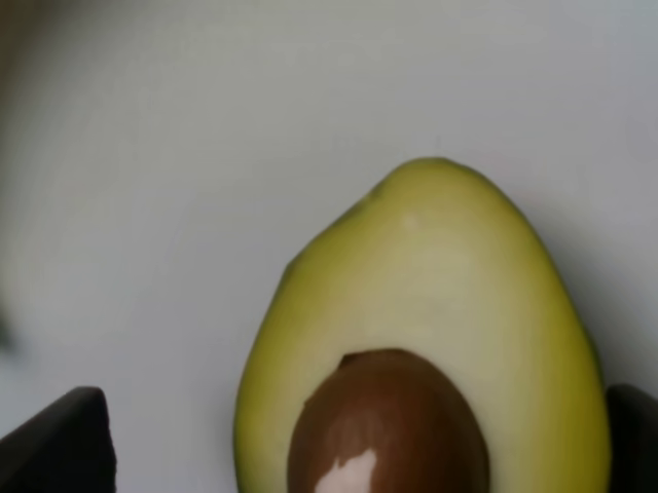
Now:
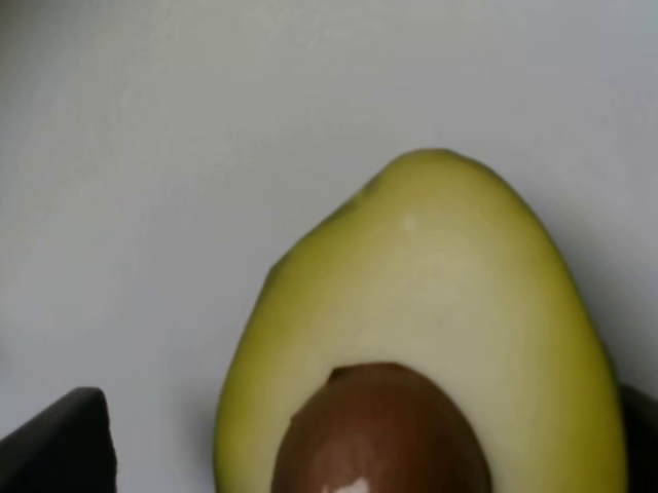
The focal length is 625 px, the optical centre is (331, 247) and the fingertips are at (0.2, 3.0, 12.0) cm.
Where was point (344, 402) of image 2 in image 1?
[353, 383]
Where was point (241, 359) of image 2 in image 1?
[259, 350]
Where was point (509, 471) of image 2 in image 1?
[504, 450]
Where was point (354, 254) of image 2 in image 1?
[360, 251]
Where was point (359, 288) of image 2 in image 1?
[365, 281]
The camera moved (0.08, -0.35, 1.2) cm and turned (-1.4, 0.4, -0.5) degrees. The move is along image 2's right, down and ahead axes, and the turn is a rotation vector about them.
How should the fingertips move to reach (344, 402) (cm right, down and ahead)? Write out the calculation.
Same point in image 1: (353, 383)
Lens distortion: small
Corrected for the turn = (353, 383) rotated by (1.4, -0.4, 0.5) degrees = (347, 367)
Shift in y = 367 − 402 = -35 px
Pixels from centre = 367 − 247 = 120 px
Depth = (focal length × move down − pixels from centre × move ahead) / shift = (625 × (-0.35) − 120 × 1.2) / (-35) = (-218.75 − 144) / (-35) = -362.75 / (-35) = 10.4 cm
Right of the camera = (x − centre x) × depth / focal length = (344 − 331) × 10.4 / 625 = 0.2 cm
Down from the camera = (y − centre y) × depth / focal length = (402 − 247) × 10.4 / 625 = 2.6 cm
From the fingertips = (right, down, depth) − fingertips = (0.2, 2.6, 10.4) − (0.2, 3.0, 12.0) = (0.0, -0.4, -1.6) cm
Between the fingers? yes
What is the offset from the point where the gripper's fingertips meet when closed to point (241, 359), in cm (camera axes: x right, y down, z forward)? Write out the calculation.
Same point in image 1: (259, 350)
Lens distortion: small
Corrected for the turn = (259, 350) rotated by (1.4, -0.4, 0.5) degrees = (254, 334)
Shift in y = 334 − 359 = -25 px
Pixels from centre = 334 − 247 = 87 px
Depth = (focal length × move down − pixels from centre × move ahead) / shift = (625 × (-0.35) − 87 × 1.2) / (-25) = (-218.75 − 104.4) / (-25) = -323.15 / (-25) = 12.9 cm
Right of the camera = (x − centre x) × depth / focal length = (241 − 331) × 12.9 / 625 = -1.9 cm
Down from the camera = (y − centre y) × depth / focal length = (359 − 247) × 12.9 / 625 = 2.3 cm
From the fingertips = (right, down, depth) − fingertips = (-1.9, 2.3, 12.9) − (0.2, 3.0, 12.0) = (-2.1, -0.7, 0.9) cm
Between the fingers? maybe
